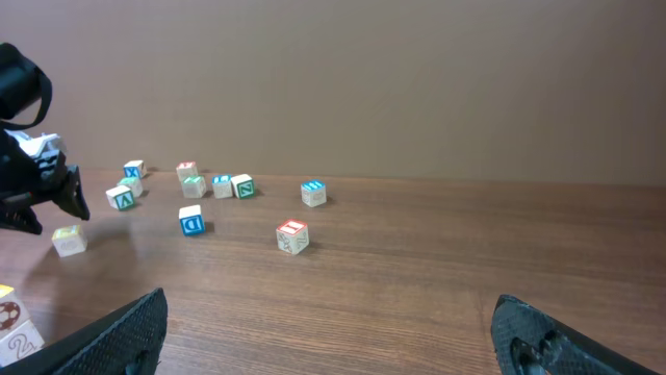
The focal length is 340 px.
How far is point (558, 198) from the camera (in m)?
0.529
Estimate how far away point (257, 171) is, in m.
0.687
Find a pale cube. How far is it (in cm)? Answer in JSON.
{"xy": [292, 230], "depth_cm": 42.7}
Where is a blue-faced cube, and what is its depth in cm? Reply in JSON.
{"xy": [190, 217], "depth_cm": 47.9}
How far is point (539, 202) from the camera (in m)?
0.519
